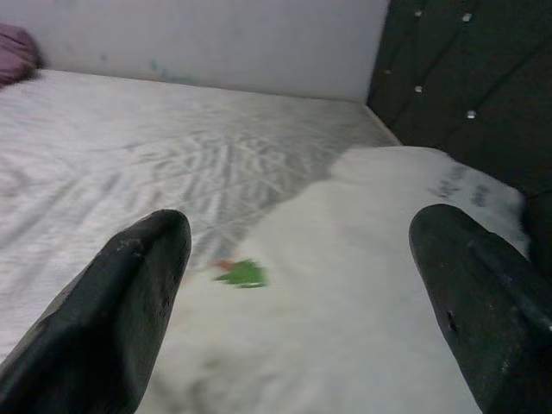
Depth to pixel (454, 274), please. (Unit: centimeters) I'd estimate 7.9 cm.
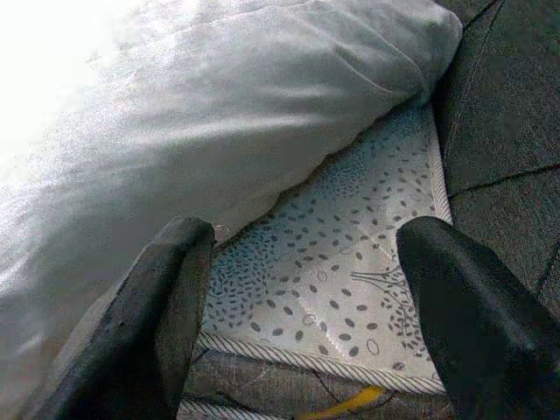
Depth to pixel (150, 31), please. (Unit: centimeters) I'd estimate 23.3 cm.
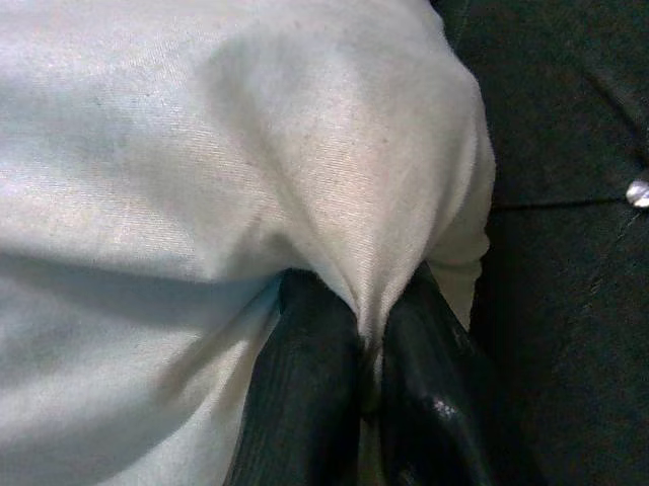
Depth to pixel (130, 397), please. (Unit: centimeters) I'd estimate 8.0 cm.
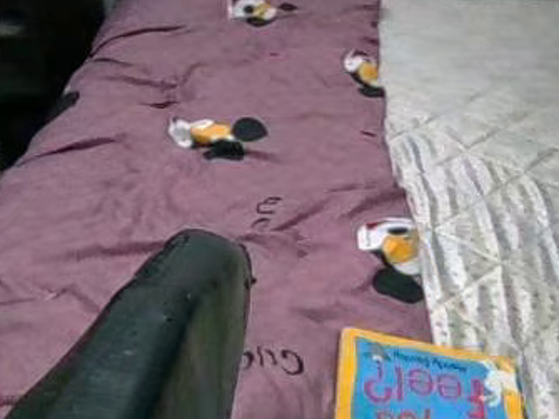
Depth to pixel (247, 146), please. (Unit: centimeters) I'd estimate 87.0 cm.
